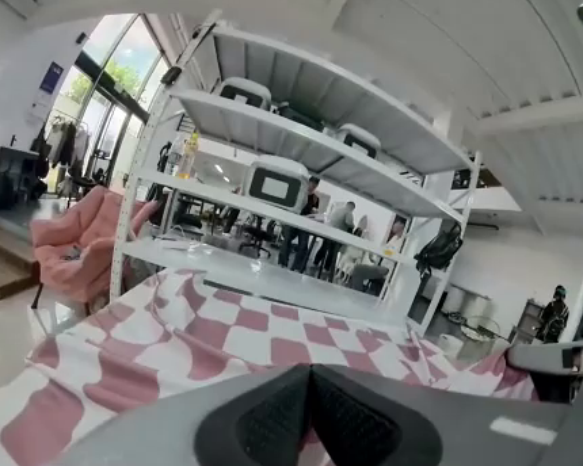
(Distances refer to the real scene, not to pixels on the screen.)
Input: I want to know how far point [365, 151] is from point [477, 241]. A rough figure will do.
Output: Straight line: 16 feet.
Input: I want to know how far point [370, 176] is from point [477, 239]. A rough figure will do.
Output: Straight line: 16 feet.
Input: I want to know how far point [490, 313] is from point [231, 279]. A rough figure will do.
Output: Straight line: 17 feet.
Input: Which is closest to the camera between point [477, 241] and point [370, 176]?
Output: Point [370, 176] is closer to the camera.
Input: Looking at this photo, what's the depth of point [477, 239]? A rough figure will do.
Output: 13 feet from the camera.
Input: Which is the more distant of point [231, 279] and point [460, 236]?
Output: It would be point [460, 236].
